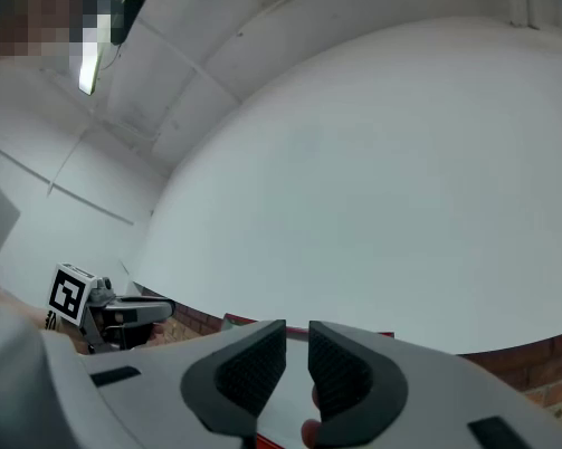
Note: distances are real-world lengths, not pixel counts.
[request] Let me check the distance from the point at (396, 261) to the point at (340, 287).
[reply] 10.5 centimetres.
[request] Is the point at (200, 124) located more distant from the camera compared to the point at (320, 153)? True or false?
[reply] True.
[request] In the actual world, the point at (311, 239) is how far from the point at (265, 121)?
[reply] 76.4 centimetres.
